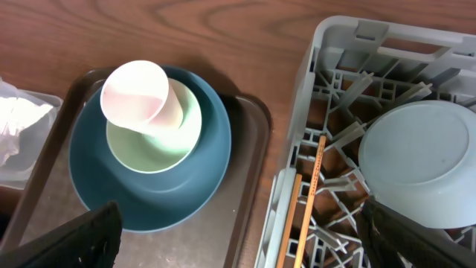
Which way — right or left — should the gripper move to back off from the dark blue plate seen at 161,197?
right

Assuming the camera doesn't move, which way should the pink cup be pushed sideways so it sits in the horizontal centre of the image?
right

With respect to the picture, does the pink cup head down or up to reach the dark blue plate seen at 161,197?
down

